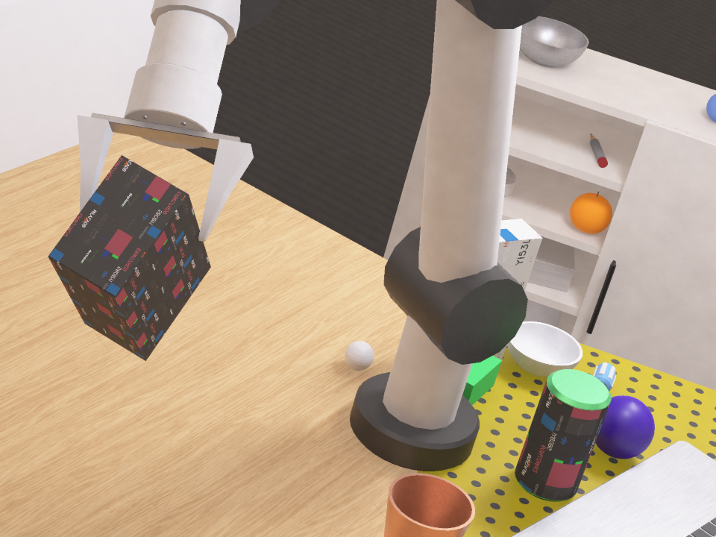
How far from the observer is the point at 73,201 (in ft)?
6.839

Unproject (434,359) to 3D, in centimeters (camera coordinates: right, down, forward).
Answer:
(7.5, 8.9, 174.7)

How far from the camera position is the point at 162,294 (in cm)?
149.9

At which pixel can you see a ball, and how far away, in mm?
[626, 428], 1849 mm

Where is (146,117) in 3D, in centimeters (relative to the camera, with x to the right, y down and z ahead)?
(-17.9, -12.8, 151.7)

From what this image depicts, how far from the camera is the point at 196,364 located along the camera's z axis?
185.5 cm

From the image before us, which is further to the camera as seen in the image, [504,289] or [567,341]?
[567,341]

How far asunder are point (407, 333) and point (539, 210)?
161.8 centimetres

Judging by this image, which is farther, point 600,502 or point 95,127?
point 600,502

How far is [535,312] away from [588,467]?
161.0 cm

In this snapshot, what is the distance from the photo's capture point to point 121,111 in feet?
7.393

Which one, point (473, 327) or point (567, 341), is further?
point (567, 341)

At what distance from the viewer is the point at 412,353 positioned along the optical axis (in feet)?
5.769

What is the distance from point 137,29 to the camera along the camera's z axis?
2.199m

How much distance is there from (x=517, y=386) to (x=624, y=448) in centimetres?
16.0

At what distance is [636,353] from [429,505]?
173.1 centimetres

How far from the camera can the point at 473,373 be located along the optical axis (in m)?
1.903

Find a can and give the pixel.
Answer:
[562,435]

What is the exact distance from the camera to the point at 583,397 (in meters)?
1.744
